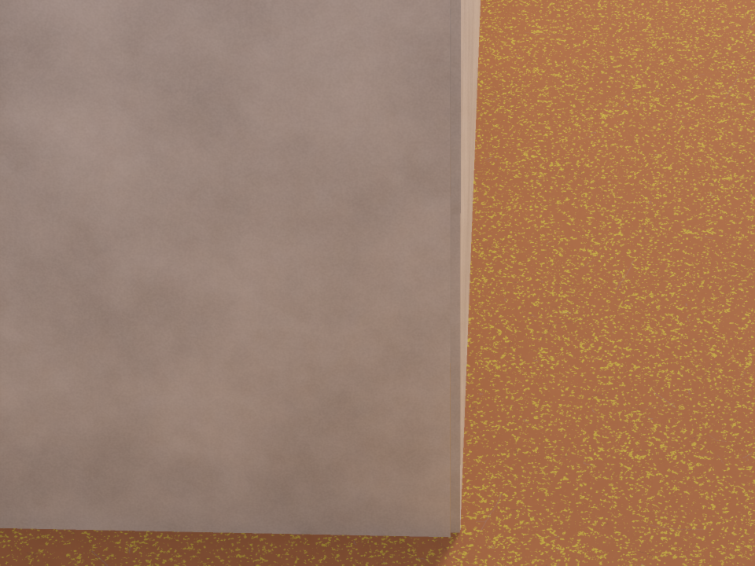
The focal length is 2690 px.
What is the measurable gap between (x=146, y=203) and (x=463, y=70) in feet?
0.385

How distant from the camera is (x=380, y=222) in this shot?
0.906m

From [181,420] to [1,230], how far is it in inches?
3.88

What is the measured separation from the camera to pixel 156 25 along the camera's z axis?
866mm

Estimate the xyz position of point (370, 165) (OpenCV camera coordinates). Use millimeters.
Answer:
(-2, -39, 893)

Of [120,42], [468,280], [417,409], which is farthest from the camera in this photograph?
[468,280]

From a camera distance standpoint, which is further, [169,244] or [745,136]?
[745,136]

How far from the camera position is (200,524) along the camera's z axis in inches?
38.85

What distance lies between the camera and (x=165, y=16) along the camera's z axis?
86.4 centimetres

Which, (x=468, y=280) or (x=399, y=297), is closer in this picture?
(x=399, y=297)

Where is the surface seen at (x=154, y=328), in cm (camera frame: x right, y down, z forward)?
(-7.8, 1.6, 93.6)

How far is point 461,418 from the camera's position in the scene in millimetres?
973

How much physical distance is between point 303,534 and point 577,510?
102 mm

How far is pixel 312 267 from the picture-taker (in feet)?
3.011

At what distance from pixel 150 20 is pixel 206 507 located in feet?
0.668

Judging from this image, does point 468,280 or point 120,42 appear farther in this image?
point 468,280

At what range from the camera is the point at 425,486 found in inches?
38.22

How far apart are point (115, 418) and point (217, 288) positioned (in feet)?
0.229

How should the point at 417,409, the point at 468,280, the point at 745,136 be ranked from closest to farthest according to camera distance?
the point at 417,409, the point at 468,280, the point at 745,136

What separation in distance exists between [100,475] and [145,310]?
77 millimetres

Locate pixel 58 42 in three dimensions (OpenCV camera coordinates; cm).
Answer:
(-10.3, -7.8, 87.2)

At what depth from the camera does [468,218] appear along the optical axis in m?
1.058

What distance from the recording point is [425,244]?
0.910m
